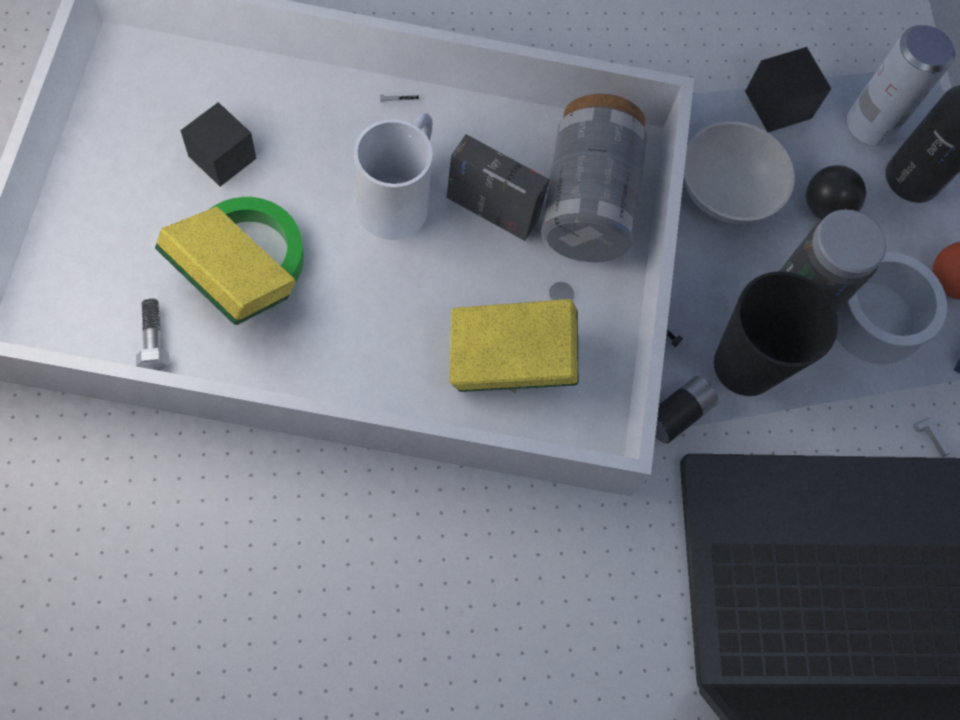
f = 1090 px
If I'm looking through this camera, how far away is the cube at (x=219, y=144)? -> roughly 100.9 centimeters
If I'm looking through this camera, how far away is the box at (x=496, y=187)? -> roughly 99.4 centimeters
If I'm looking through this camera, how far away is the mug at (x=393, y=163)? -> roughly 103.5 centimeters
